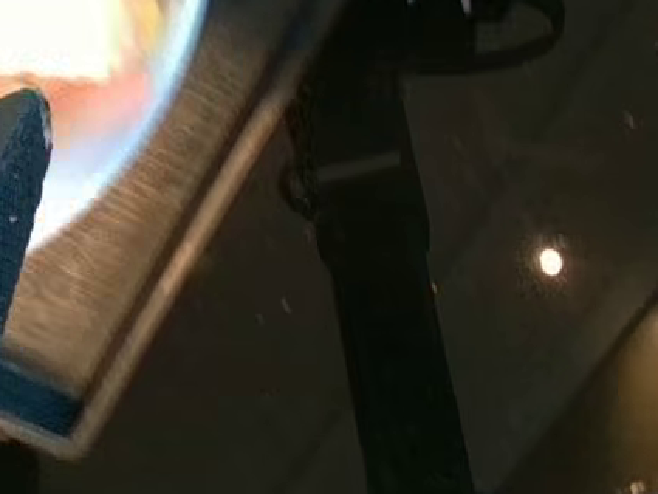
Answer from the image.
<question>Estimate the camera's range to the spot at pixel x=149, y=404.</question>
<answer>22.2 centimeters</answer>
<question>Estimate the camera's range to the spot at pixel x=576, y=274.</question>
<answer>21.5 centimeters</answer>
<question>Estimate the camera's range to the spot at pixel x=311, y=488.</question>
<answer>23.2 centimeters</answer>
